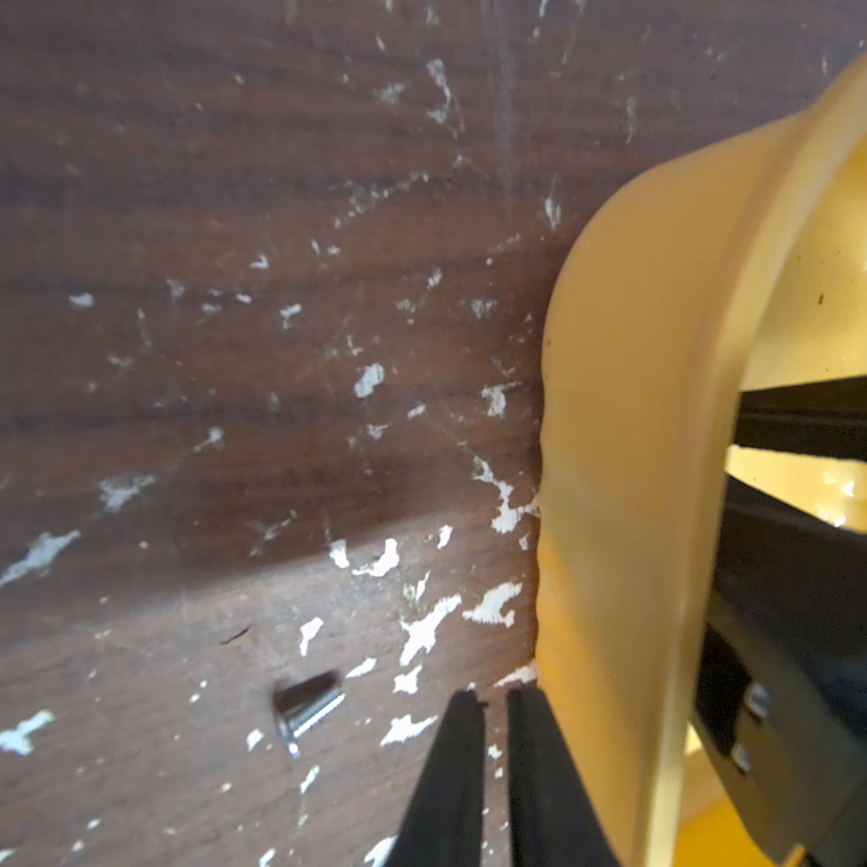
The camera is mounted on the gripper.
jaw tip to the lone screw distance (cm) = 5
